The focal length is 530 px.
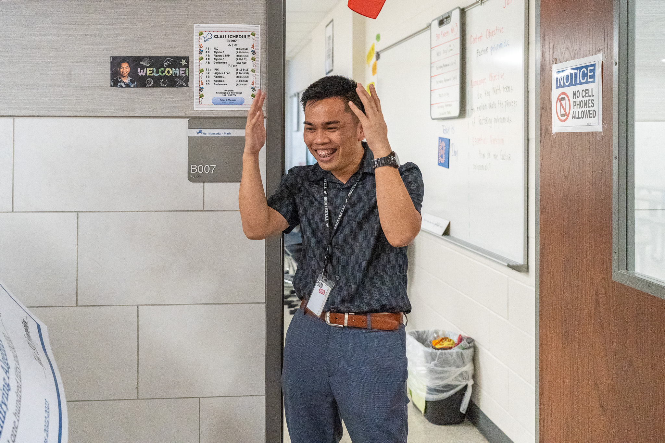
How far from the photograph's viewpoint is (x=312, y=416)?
4.91 feet

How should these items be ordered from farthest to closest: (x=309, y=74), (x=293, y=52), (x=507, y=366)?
(x=293, y=52) → (x=309, y=74) → (x=507, y=366)

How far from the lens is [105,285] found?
164cm

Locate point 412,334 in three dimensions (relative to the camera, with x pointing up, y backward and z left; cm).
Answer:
(-65, -307, -46)

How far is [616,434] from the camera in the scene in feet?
5.34

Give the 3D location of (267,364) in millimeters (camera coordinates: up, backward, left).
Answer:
(-455, -1693, 206)

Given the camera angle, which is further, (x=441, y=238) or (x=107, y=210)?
(x=441, y=238)

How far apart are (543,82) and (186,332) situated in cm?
157

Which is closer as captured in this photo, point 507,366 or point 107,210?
point 107,210

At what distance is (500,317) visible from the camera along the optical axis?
8.11 feet

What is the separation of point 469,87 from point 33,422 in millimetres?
2537

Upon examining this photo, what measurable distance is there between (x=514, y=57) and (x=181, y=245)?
5.19 feet

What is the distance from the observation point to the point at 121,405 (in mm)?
1654

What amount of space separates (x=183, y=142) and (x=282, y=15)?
488mm

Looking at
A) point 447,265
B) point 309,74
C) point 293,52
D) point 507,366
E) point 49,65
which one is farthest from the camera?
point 293,52

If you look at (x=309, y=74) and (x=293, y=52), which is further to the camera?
(x=293, y=52)

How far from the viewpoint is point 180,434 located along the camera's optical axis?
1677 mm

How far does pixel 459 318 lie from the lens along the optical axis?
2965mm

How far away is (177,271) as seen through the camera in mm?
1656

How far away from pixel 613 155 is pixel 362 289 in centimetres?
86

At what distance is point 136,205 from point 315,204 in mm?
559

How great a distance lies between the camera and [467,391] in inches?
108

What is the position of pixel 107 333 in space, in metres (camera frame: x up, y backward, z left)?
(-0.35, -1.64, 0.69)
